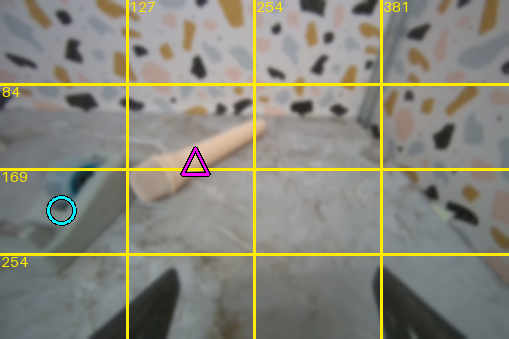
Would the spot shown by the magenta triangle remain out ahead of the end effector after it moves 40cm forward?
no
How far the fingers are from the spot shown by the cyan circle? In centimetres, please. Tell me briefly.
23cm, roughly.
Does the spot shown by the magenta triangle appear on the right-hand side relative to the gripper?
no
